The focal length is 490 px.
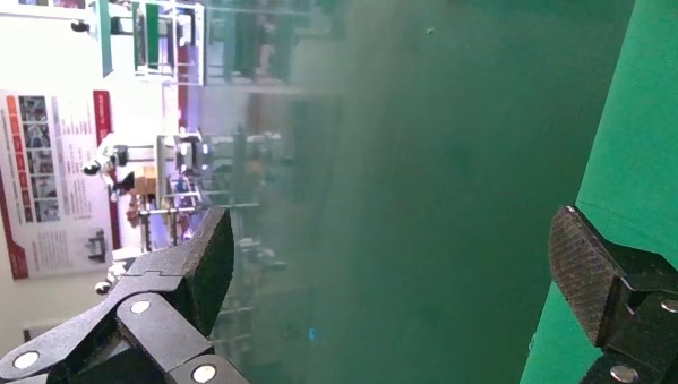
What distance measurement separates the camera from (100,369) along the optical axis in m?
0.098

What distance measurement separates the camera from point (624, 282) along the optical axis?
111 mm

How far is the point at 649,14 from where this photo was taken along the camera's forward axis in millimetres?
285

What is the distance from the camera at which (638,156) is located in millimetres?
298

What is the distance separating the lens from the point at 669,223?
0.927 feet

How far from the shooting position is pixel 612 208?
0.317 metres
